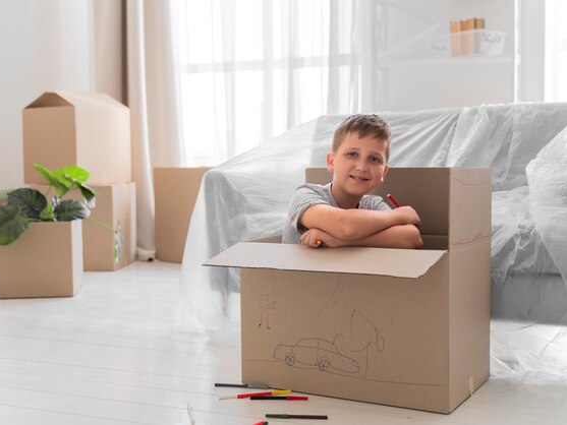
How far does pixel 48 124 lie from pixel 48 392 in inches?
75.4

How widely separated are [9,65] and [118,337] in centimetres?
235

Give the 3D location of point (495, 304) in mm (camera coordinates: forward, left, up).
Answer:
(1738, -500, -218)

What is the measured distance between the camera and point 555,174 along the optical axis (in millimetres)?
1759

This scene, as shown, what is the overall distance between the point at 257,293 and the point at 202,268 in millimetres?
571

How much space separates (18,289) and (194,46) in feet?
5.40

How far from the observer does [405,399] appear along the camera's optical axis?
1.43m

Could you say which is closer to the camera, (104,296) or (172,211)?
(104,296)

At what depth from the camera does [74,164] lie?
3.20m

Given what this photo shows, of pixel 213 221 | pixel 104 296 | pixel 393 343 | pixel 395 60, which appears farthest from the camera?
pixel 395 60

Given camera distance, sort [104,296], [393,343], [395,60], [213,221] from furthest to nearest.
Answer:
[395,60] > [104,296] > [213,221] > [393,343]

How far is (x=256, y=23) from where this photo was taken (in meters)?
3.57

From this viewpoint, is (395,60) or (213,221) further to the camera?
(395,60)

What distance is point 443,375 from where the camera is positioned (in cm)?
139

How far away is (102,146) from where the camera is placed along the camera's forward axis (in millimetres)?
3405

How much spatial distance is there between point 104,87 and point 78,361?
224cm

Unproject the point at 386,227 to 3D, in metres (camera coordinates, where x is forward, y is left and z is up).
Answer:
(1.46, -0.20, -0.03)

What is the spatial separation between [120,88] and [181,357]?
2.35 metres

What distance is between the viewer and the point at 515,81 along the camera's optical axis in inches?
121

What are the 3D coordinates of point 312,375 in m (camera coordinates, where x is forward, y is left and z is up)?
(1.52, -0.06, -0.34)

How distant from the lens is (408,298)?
4.64ft

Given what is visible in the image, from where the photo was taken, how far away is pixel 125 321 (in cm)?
228

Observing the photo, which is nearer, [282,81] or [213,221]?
[213,221]
